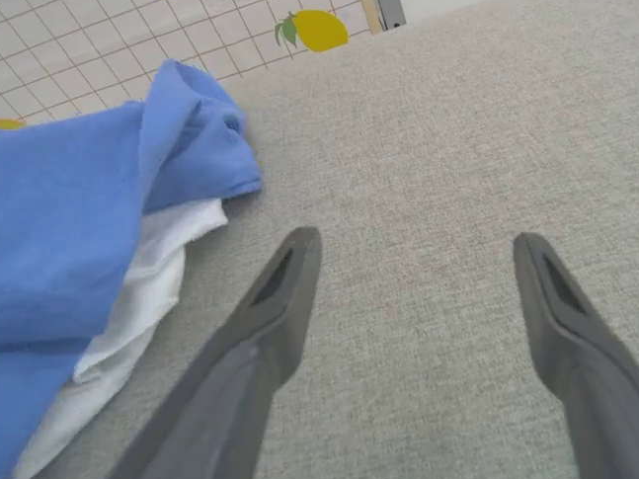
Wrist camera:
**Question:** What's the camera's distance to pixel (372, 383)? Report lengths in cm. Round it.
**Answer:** Depth: 15 cm.

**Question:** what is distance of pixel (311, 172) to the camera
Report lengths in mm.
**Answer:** 231 mm from the camera.

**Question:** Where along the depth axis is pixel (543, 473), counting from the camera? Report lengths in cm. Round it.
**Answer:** Its depth is about 11 cm.

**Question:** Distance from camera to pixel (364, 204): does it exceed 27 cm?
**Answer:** No.

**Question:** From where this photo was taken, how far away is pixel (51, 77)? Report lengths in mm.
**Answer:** Around 888 mm.

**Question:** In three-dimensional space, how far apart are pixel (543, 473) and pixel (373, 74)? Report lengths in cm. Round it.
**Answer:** ~24 cm

